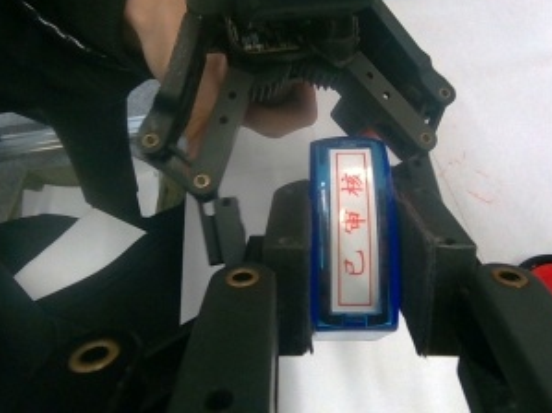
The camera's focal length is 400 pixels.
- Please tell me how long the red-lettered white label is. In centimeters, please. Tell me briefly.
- It measures roughly 3.7 centimeters.
